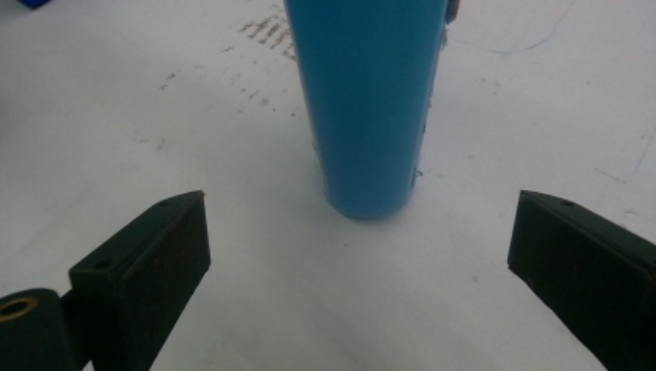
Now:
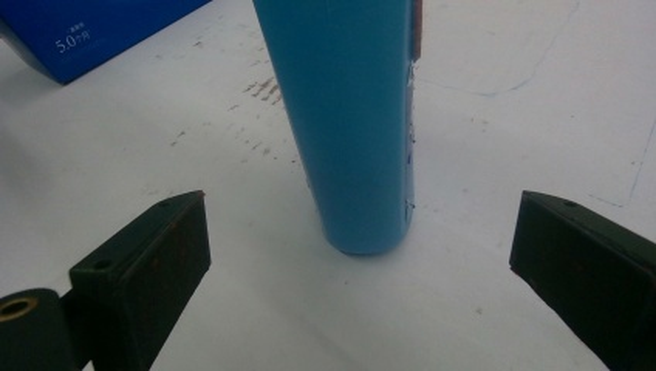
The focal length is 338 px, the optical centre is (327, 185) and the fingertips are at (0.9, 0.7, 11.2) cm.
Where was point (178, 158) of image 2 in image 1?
[168, 104]
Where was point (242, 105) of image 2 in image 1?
[237, 47]
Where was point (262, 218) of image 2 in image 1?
[260, 176]
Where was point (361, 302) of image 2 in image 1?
[359, 267]
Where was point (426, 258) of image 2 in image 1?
[426, 227]
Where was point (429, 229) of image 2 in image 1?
[432, 194]
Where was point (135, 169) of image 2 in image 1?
[123, 115]
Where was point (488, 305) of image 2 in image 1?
[484, 273]
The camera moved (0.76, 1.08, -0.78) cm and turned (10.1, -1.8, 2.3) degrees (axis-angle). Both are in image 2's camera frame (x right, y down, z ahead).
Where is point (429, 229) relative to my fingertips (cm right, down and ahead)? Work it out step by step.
Match in image 1: (432, 194)
Lens distortion: small
With the camera's turn undone = (432, 194) rotated by (-10.1, 1.8, -2.3) degrees = (447, 250)
Disparity in y = 250 - 229 = 21 px
Pixels from centre = 250 - 185 = 65 px
Depth = (focal length * move down - pixels from centre * move ahead) / disparity = (338 * 1.08 - 65 * (-0.78)) / 21 = (365.04 - (-50.7)) / 21 = 415.74 / 21 = 19.8 cm
Right of the camera = (x - centre x) * depth / focal length = (429 - 327) * 19.8 / 338 = 6.0 cm
Down from the camera = (y - centre y) * depth / focal length = (229 - 185) * 19.8 / 338 = 2.6 cm
Offset = (right, down, depth) - fingertips = (6.0, 2.6, 19.8) - (0.9, 0.7, 11.2) = (5.1, 1.9, 8.6) cm
Between the fingers? no
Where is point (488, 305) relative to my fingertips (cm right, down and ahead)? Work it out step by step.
Match in image 1: (484, 273)
Lens distortion: small
With the camera's turn undone = (484, 273) rotated by (-10.1, 1.8, -2.3) degrees = (513, 335)
Disparity in y = 335 - 305 = 30 px
Pixels from centre = 335 - 185 = 150 px
Depth = (focal length * move down - pixels from centre * move ahead) / disparity = (338 * 1.08 - 150 * (-0.78)) / 30 = (365.04 - (-117)) / 30 = 482.04 / 30 = 16.1 cm
Right of the camera = (x - centre x) * depth / focal length = (488 - 327) * 16.1 / 338 = 7.7 cm
Down from the camera = (y - centre y) * depth / focal length = (305 - 185) * 16.1 / 338 = 5.7 cm
Offset = (right, down, depth) - fingertips = (7.7, 5.7, 16.1) - (0.9, 0.7, 11.2) = (6.8, 5.0, 4.9) cm
Between the fingers? no
